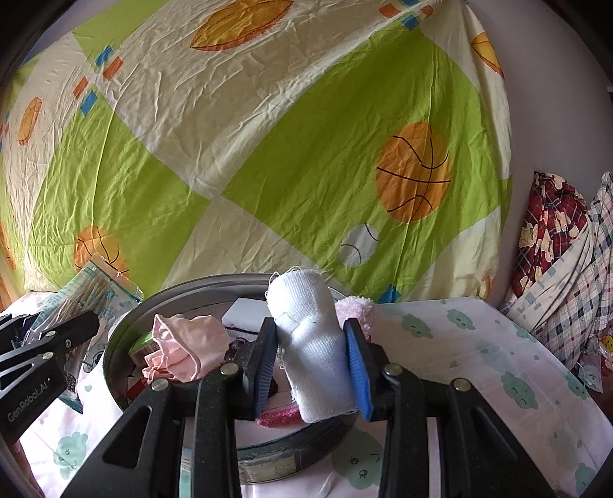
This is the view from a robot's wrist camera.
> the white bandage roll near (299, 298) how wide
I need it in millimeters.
The white bandage roll near (299, 298): about 32 millimeters.
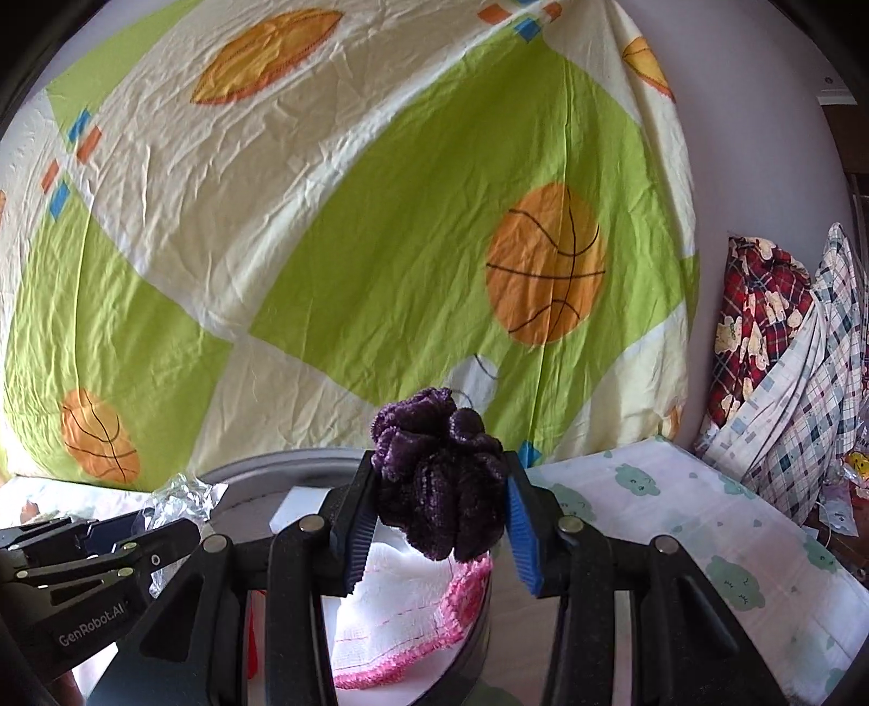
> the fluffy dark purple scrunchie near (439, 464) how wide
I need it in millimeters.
The fluffy dark purple scrunchie near (439, 464): about 41 millimeters.
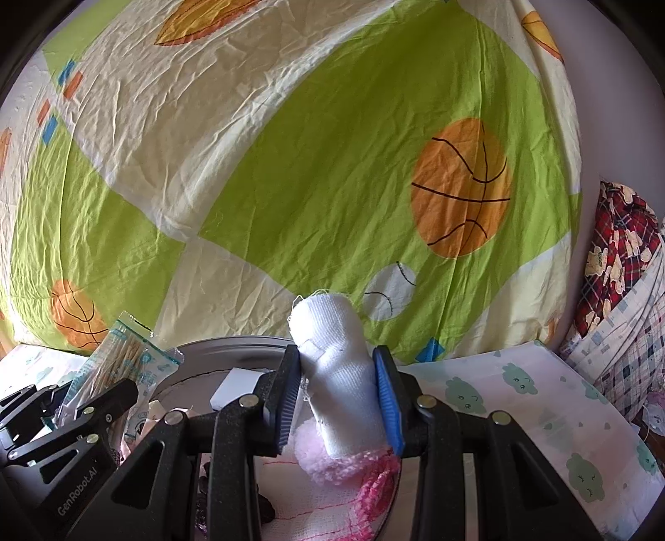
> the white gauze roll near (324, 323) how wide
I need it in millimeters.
The white gauze roll near (324, 323): about 31 millimeters.
